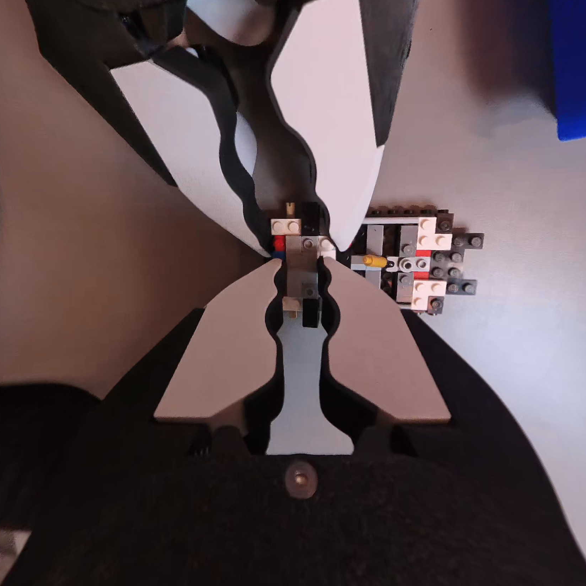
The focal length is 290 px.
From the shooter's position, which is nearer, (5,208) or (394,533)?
(394,533)

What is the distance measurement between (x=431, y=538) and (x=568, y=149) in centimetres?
17.3

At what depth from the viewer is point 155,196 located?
0.168 meters

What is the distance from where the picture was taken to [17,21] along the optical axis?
5.94 inches

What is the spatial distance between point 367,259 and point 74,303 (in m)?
0.197

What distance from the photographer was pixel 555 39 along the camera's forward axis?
0.098m

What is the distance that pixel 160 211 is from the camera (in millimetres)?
170

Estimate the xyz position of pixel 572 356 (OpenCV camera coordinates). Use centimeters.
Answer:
(15.5, 3.4, 15.6)

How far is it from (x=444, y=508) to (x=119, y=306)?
0.675 ft

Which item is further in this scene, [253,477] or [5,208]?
[5,208]

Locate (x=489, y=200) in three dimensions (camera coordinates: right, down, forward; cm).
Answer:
(10.0, -4.8, 14.0)

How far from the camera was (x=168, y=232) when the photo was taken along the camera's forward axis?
0.569ft

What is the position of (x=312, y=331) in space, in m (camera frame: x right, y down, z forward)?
(0.012, 0.023, 0.178)

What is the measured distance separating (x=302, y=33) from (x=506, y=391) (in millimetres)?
202

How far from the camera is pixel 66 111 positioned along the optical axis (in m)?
0.161

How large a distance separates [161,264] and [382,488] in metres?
0.171

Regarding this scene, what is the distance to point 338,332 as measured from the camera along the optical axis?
3.37 inches

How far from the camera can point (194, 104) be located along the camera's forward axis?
0.086 metres

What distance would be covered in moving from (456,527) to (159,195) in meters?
0.186

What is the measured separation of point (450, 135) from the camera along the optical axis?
134 mm

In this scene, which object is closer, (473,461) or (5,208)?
(473,461)
